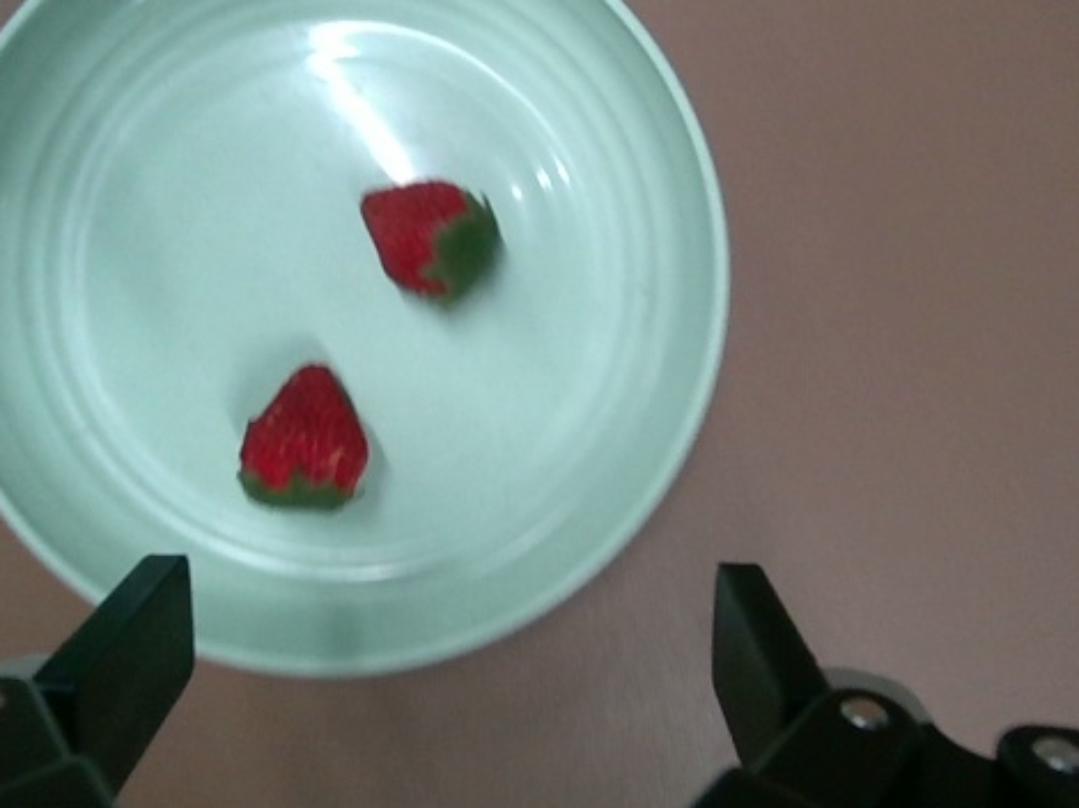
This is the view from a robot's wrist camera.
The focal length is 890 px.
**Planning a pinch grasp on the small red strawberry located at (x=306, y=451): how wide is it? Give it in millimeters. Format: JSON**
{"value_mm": 29}

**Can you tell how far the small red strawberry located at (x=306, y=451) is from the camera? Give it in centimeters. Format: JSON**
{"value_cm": 21.6}

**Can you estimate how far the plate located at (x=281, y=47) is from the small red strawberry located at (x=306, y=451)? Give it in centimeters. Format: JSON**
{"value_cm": 10.6}

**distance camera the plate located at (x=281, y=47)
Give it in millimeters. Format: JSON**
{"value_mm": 236}

